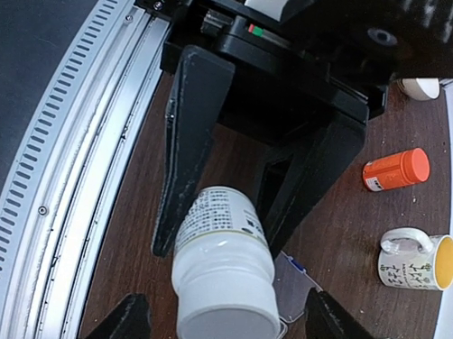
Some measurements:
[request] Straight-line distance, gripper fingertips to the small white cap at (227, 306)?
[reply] about 1.1 in
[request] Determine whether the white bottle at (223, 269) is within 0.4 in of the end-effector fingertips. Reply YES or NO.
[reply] NO
